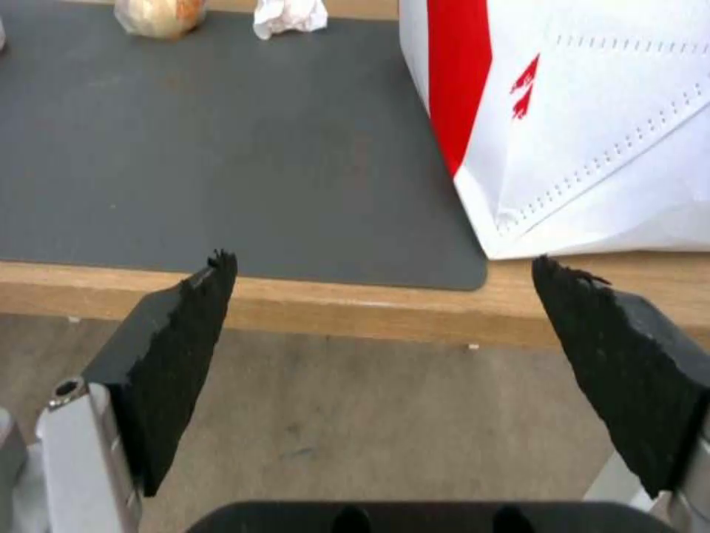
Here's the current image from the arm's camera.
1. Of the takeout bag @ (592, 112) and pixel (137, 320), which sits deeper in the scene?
the takeout bag @ (592, 112)
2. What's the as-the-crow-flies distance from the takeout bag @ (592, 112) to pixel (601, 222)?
about 2.5 inches
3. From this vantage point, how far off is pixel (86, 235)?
about 9.2 inches
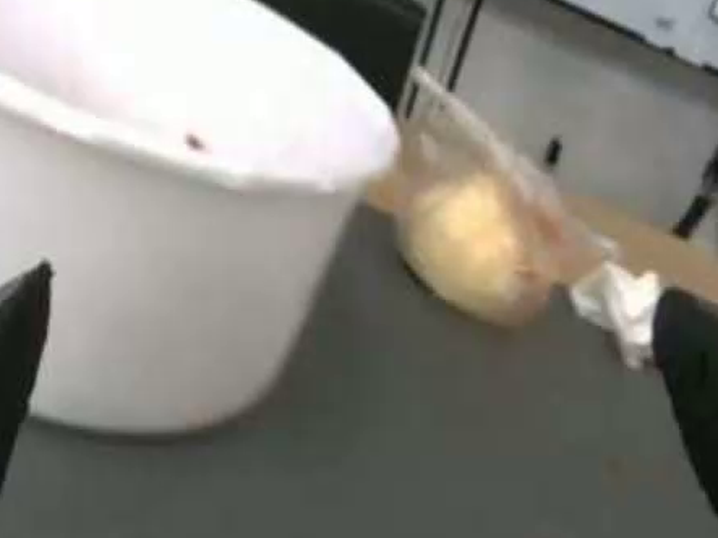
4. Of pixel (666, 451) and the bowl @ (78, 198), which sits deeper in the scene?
pixel (666, 451)
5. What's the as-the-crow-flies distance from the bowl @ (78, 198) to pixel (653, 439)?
about 13.8 inches
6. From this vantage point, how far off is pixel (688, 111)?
about 133.3 inches
